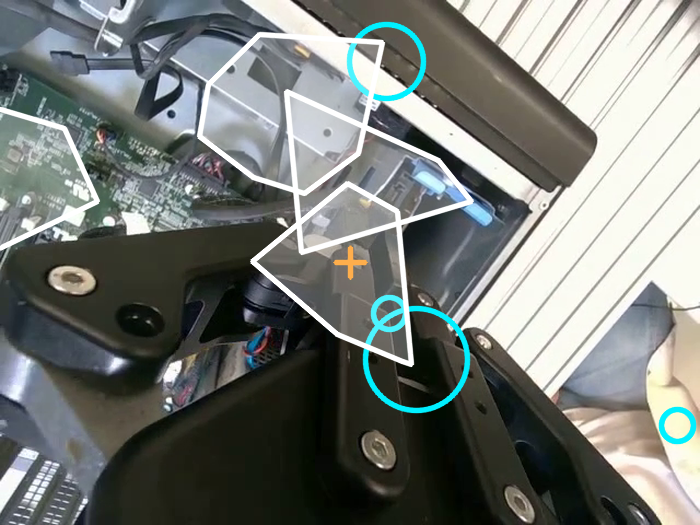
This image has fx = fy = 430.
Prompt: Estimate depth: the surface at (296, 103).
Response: Approximately 0.238 m.

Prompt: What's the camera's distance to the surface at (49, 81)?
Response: Approximately 0.287 m.

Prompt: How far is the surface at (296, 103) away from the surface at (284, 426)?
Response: Approximately 0.205 m.

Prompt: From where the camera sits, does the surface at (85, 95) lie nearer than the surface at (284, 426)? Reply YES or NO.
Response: NO.

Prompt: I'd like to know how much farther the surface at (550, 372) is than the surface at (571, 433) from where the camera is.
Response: Approximately 0.389 m.

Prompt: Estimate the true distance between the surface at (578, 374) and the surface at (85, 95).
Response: Approximately 0.823 m.

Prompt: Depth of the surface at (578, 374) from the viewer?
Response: Approximately 0.771 m.

